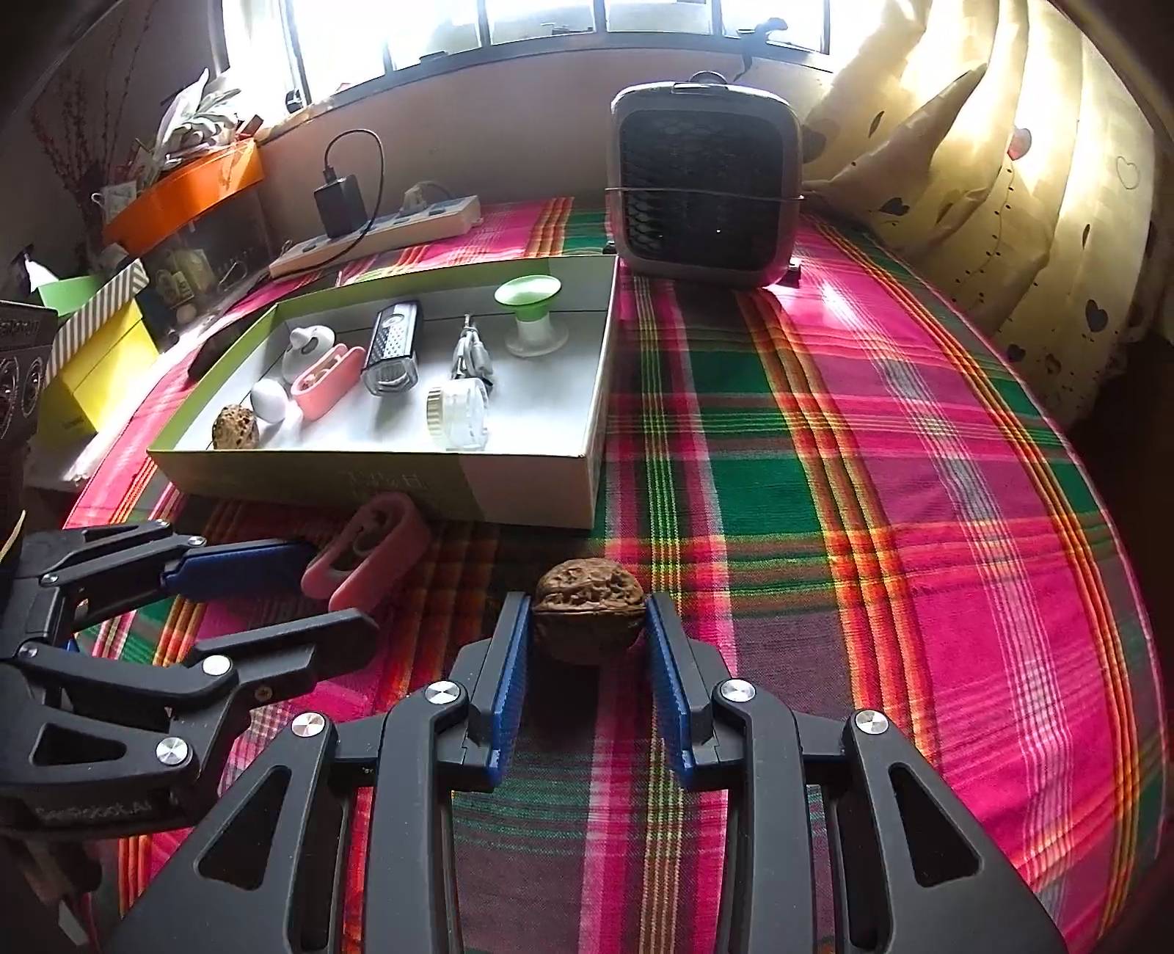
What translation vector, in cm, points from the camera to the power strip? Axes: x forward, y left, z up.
(37.2, 20.7, 27.1)
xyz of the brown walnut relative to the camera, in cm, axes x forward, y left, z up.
(10.9, -0.1, -2.4)
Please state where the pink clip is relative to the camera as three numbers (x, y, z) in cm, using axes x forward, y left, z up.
(12.9, 6.7, -2.0)
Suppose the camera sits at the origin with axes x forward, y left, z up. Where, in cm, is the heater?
(20.2, -6.7, 16.6)
